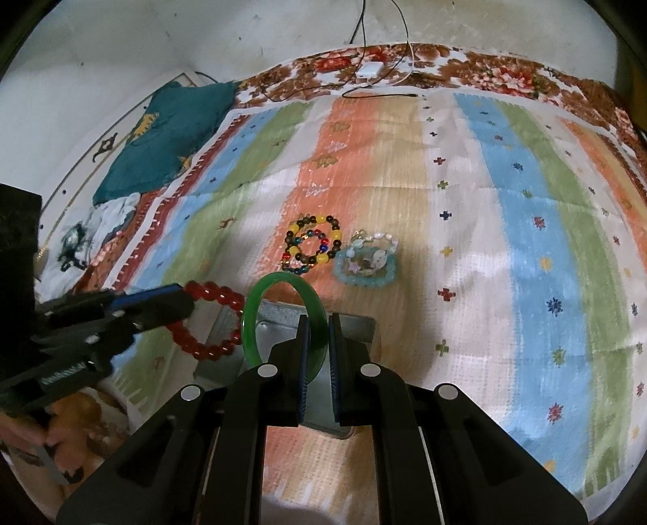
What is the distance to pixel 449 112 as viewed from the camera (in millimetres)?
419

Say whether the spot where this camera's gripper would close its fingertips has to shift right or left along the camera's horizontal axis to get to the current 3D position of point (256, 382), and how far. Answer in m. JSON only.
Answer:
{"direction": "left", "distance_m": 0.022}

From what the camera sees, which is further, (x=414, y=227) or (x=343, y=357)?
(x=414, y=227)

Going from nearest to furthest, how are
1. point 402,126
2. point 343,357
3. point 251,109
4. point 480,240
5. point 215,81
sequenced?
point 343,357, point 480,240, point 402,126, point 251,109, point 215,81

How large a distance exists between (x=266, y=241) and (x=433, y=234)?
0.22m

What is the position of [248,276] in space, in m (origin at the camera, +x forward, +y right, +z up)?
(0.311, -0.096, -0.016)

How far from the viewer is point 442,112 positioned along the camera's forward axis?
426 millimetres

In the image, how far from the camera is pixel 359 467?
0.16m

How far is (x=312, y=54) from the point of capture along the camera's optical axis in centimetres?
74.8

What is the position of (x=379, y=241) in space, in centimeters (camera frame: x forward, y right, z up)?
(29.3, 6.7, 2.8)

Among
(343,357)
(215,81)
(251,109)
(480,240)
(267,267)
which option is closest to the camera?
(343,357)

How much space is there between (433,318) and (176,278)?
370mm

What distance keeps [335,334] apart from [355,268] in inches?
7.20

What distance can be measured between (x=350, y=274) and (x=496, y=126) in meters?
0.46

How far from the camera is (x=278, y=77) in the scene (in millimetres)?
761

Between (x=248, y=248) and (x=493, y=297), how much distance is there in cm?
31.6

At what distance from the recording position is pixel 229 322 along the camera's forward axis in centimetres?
21.3

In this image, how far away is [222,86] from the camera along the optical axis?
75.1cm

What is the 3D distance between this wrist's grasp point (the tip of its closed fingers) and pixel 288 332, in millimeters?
85

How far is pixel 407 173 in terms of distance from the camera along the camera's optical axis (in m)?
0.34

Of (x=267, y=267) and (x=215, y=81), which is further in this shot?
(x=215, y=81)

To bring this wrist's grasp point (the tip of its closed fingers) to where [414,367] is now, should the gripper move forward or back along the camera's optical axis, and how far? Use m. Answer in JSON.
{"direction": "forward", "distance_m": 0.072}

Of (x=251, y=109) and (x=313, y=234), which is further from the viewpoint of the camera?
(x=251, y=109)

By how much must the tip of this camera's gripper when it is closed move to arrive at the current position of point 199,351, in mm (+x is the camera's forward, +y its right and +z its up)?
(33, -93, -28)

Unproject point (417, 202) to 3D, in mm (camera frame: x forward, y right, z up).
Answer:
(309, 126, 83)

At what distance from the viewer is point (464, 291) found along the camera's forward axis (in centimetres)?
22.7

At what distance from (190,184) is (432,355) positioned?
0.60 meters
